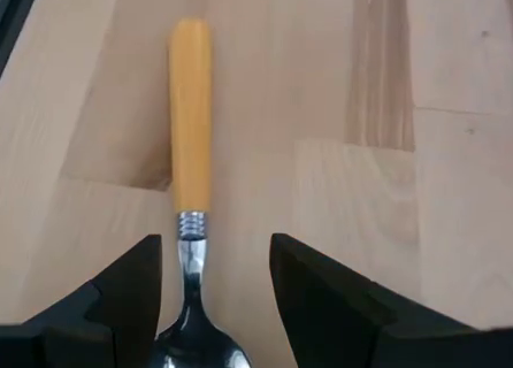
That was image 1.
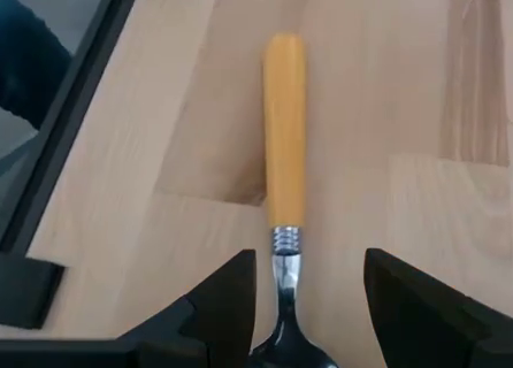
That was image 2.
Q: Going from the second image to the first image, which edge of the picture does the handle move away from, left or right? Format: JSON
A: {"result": "right"}
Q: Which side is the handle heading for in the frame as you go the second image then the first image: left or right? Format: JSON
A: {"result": "left"}
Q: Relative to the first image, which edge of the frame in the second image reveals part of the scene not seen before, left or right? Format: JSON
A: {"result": "left"}
